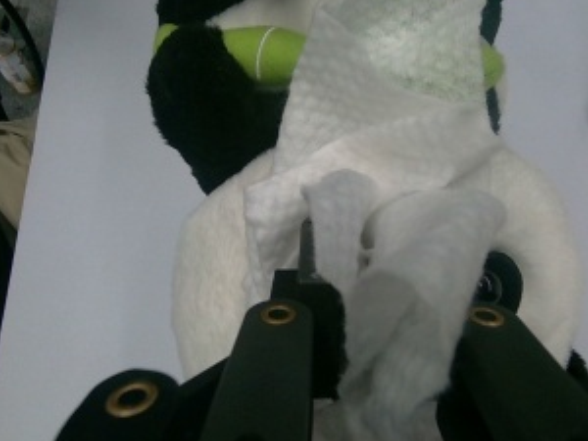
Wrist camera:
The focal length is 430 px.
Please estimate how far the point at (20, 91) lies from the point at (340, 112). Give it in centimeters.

129.6 cm.

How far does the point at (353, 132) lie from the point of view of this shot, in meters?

0.096 m.

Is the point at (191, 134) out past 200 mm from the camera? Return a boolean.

False

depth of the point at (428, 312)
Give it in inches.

2.7 in.

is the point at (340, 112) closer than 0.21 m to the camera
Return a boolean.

True

